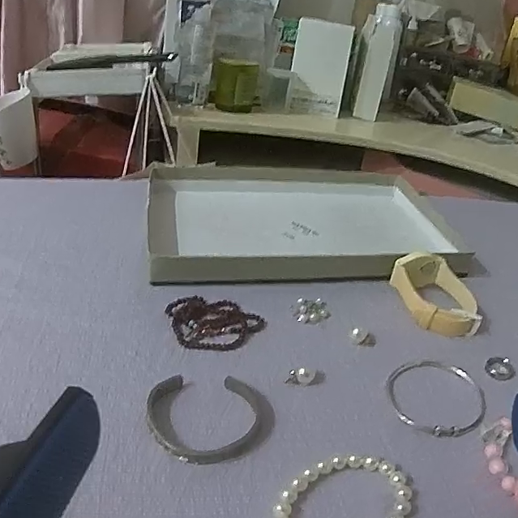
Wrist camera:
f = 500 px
**How wide must the gripper open to fit around the cream yellow watch? Answer in meters.**
0.082

**So how far away from us is the cream yellow watch in this picture? Answer in meters.**
0.418

**How far is the shallow cardboard tray from me, looking through this camera? Answer in meters.**
0.485

